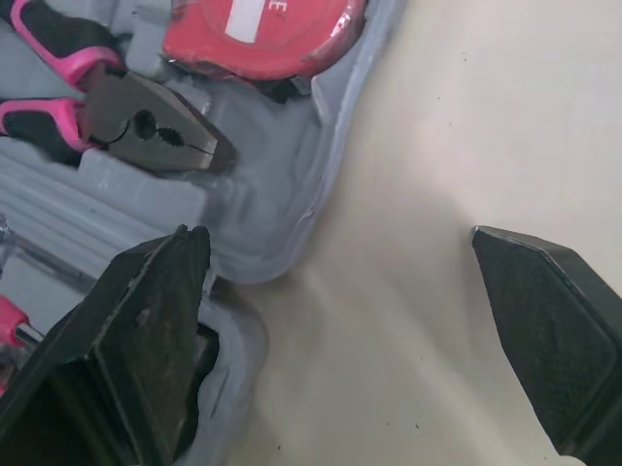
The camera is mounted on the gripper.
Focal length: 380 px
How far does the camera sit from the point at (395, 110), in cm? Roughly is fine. approximately 11 centimeters
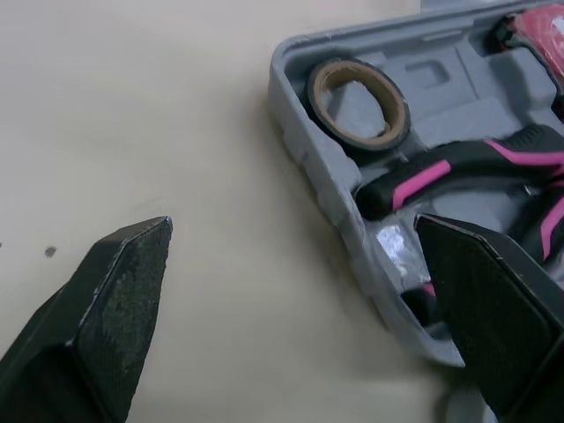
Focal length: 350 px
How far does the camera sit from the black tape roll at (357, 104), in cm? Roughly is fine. approximately 14 centimeters
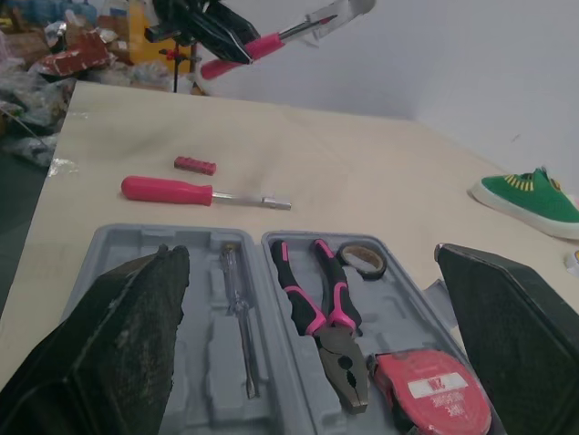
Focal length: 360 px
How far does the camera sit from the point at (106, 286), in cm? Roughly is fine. approximately 7 centimeters
